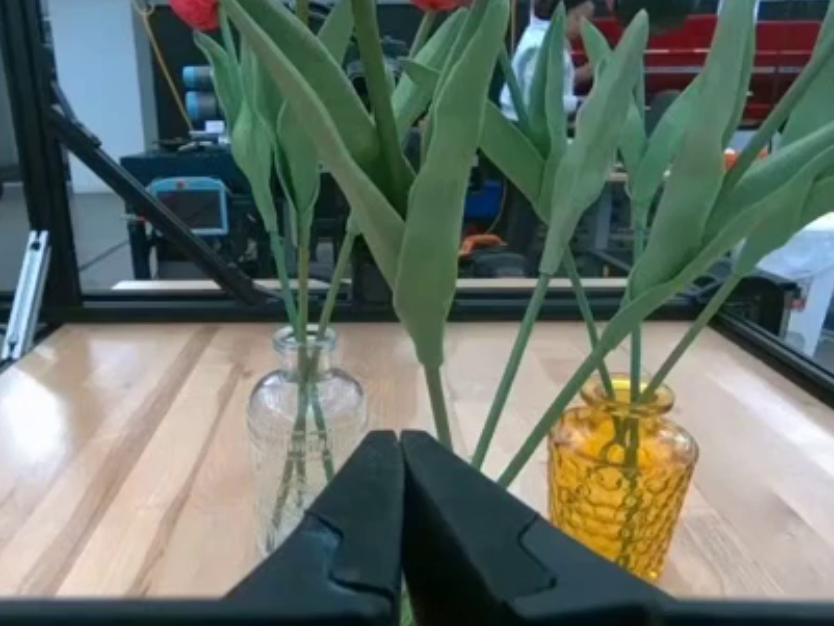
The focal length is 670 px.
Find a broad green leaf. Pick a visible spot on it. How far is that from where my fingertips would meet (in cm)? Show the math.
Where the fingertips would meet: at (403, 454), depth ≈ 10.9 cm
Broad green leaf: at (587, 163), depth ≈ 25.4 cm
Ahead = object depth − fingertip depth = 25.4 − 10.9 = 14.5 cm
Right of the fingertips ≈ 8.4 cm
Down from the fingertips ≈ -8.6 cm
Straight-line distance = √(ahead² + right² + down²) = √(14.5² + 8.4² + (-8.6)²) = 18.8 cm
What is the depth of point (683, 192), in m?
0.20
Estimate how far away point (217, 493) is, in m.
0.43
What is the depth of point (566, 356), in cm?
63.7
